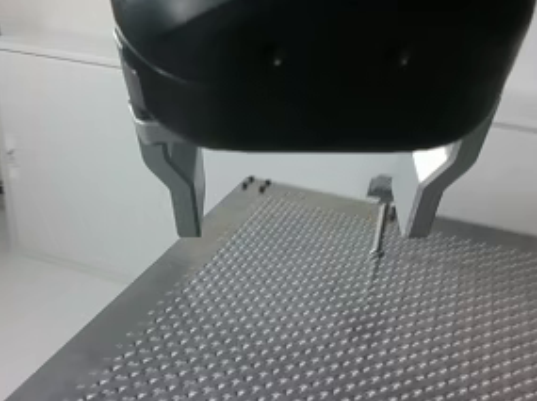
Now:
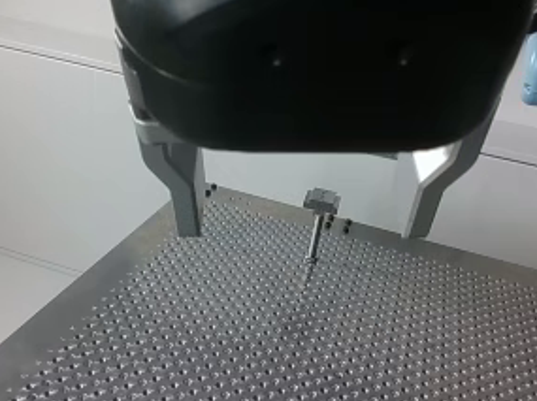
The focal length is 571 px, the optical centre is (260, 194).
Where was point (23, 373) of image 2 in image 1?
[79, 384]
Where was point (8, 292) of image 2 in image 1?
[68, 302]
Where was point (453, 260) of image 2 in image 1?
[533, 249]
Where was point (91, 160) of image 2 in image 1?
[142, 166]
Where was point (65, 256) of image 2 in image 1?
[121, 264]
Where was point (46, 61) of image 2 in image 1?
[93, 69]
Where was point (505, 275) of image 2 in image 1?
out of view
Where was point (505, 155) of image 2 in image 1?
out of view
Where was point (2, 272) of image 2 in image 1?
[62, 281]
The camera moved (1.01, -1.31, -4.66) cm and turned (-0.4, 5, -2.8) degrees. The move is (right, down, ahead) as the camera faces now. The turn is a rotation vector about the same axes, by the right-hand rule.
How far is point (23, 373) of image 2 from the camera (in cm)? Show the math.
Same point in image 1: (79, 384)
Lens distortion: small
Without the rotation = (79, 384) rotated by (0.4, -5, 2.8) degrees = (14, 375)
Shift in x = 14 - 23 = -9 px, too small to triangulate
Depth by eye ~ 55.4 cm
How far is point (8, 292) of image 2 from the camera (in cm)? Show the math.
Same point in image 1: (68, 302)
Lens distortion: small
Without the rotation = (68, 302) rotated by (0.4, -5, 2.8) degrees = (6, 290)
Shift in x = 6 - 8 = -2 px, too small to triangulate
Depth by eye ~ 171.0 cm
